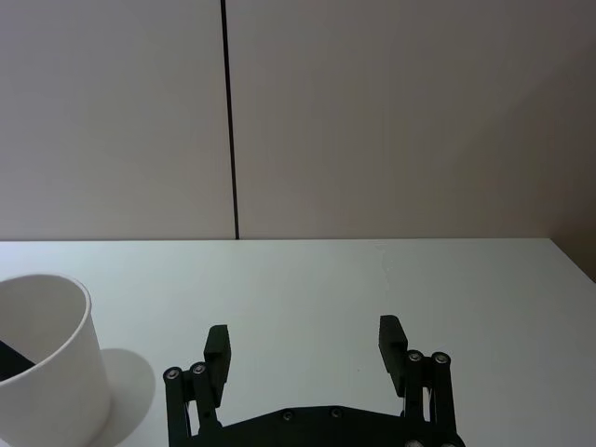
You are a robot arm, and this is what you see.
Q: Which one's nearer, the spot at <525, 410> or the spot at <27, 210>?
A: The spot at <525, 410>.
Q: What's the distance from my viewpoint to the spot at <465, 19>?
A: Approximately 0.351 m.
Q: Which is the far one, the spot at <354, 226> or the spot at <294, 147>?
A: The spot at <354, 226>.
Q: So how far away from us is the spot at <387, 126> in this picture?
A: Approximately 0.418 m.
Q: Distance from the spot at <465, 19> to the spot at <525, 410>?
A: Approximately 0.392 m.
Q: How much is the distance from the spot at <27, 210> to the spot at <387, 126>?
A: Approximately 0.454 m.
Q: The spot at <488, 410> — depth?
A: Approximately 0.360 m.
